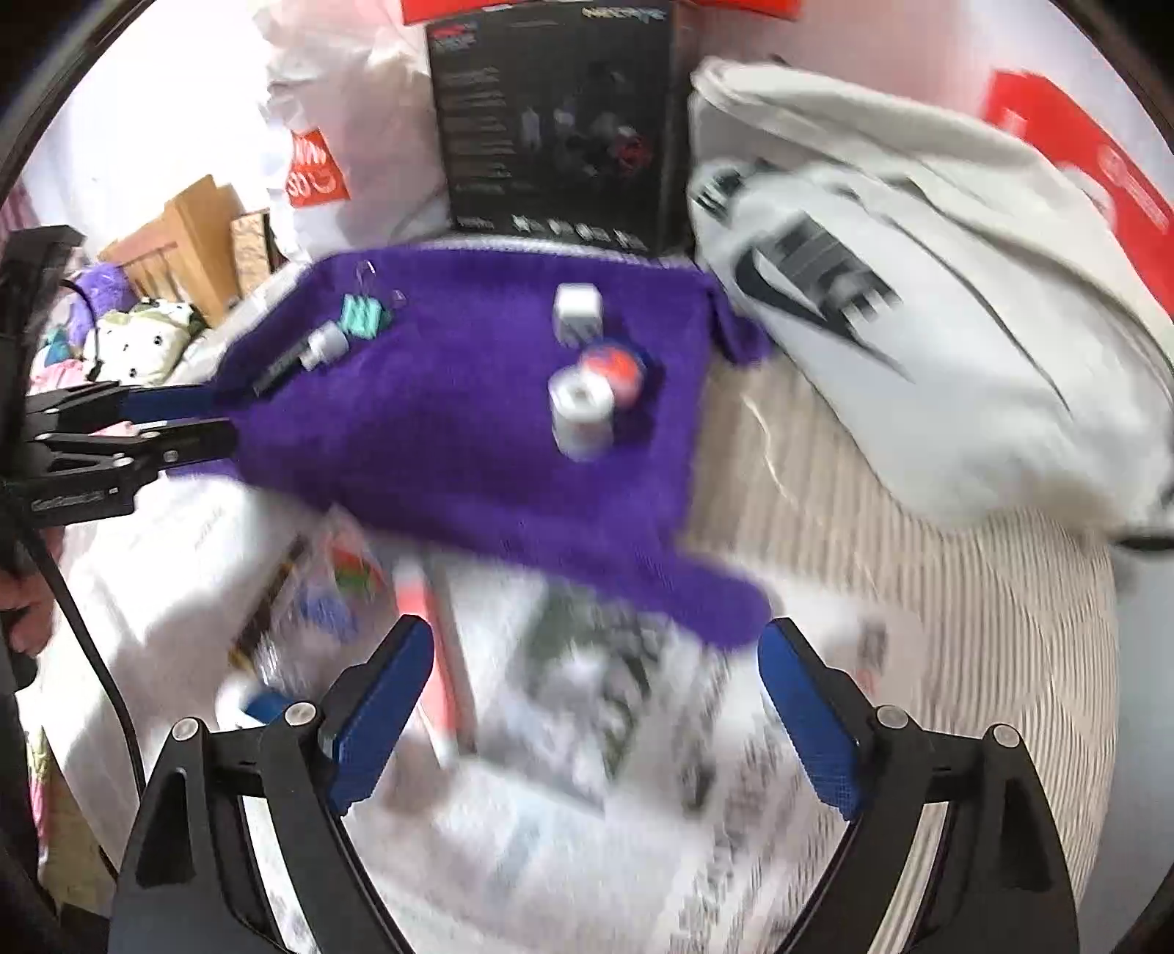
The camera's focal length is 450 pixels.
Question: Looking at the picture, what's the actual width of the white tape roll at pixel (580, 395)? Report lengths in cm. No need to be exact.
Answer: 3 centimeters

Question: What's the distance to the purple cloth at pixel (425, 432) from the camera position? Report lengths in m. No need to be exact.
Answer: 0.23 meters

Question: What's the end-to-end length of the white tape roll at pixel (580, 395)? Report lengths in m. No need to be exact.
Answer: 0.05 meters

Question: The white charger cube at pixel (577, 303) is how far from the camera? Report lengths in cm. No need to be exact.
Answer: 26 centimeters

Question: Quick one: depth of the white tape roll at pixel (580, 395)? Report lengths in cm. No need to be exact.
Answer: 21 centimeters

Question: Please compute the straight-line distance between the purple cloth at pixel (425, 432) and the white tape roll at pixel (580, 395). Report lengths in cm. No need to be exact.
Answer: 9 centimeters

